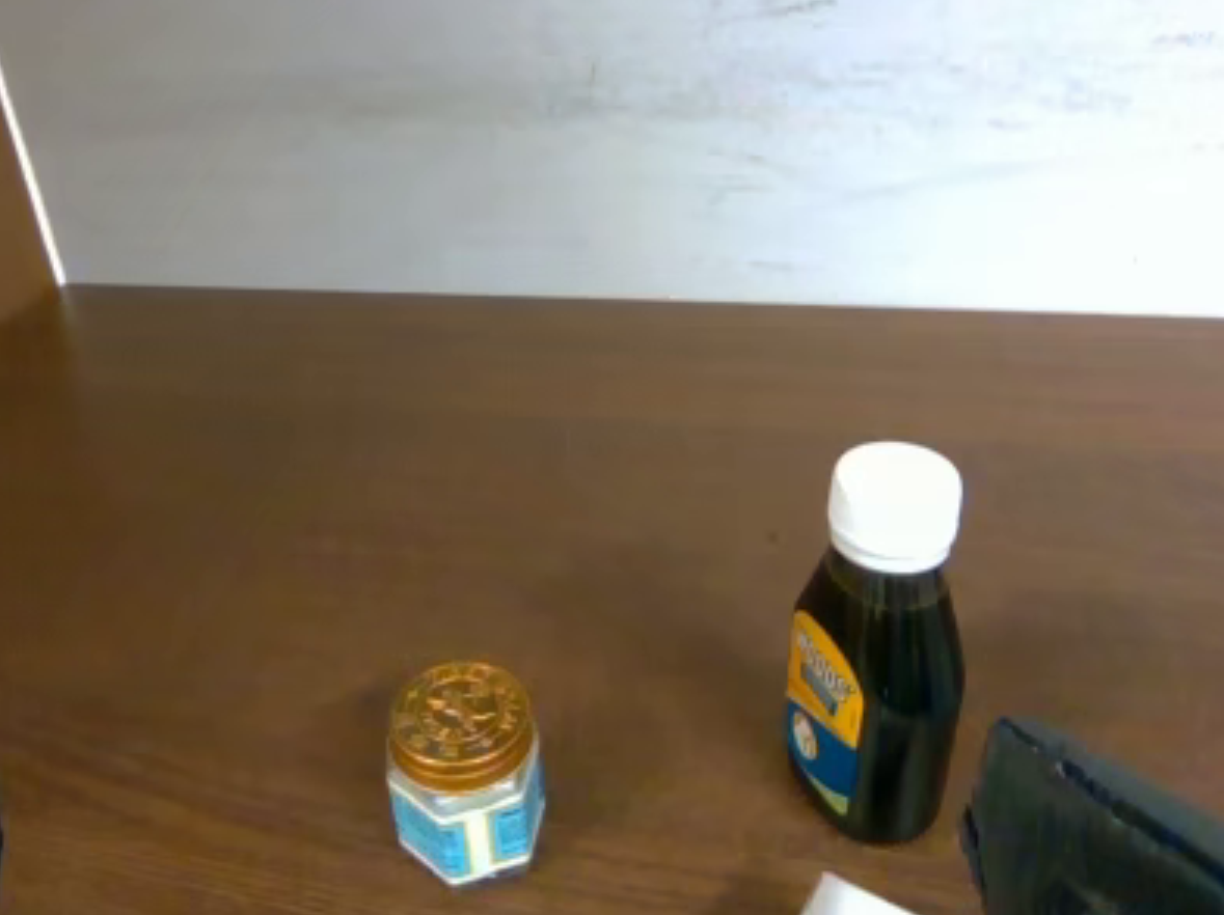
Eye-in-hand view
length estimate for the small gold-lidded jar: 0.059 meters
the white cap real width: 0.030 meters
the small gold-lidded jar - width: 0.040 meters
